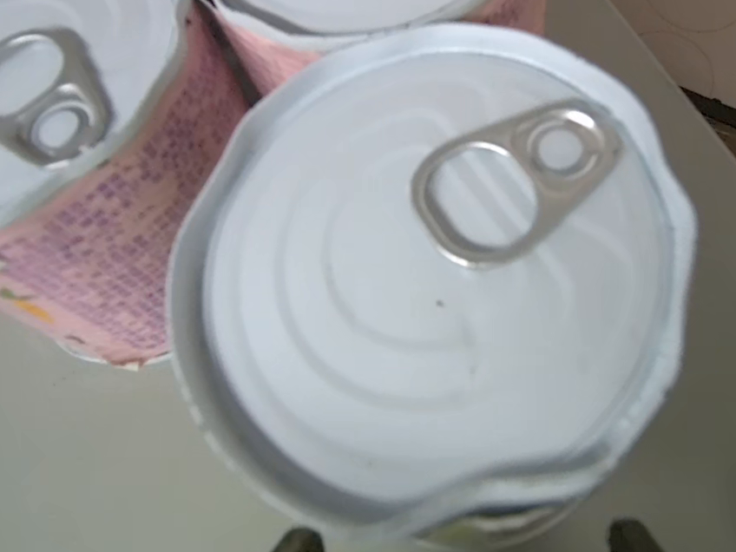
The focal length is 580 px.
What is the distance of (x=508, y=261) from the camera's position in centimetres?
8.0

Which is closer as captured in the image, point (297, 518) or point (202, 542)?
point (297, 518)

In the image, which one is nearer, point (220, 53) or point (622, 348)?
point (622, 348)

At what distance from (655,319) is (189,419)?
0.369ft

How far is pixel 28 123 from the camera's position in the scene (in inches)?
4.37

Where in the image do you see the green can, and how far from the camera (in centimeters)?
(424, 294), 8.2 centimeters

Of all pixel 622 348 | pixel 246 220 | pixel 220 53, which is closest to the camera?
pixel 622 348

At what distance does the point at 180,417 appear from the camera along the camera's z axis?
150 millimetres

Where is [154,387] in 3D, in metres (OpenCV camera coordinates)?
(-0.050, 0.024, 0.155)

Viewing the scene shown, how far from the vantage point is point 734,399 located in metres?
0.12

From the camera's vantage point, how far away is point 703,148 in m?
0.14

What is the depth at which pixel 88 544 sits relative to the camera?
144 mm

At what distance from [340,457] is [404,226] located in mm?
31

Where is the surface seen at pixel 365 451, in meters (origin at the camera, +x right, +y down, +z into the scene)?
(0.001, 0.020, 0.076)

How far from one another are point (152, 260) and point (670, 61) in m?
0.59

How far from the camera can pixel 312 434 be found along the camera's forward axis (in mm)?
79

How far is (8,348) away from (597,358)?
153 millimetres

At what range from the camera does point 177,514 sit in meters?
0.14
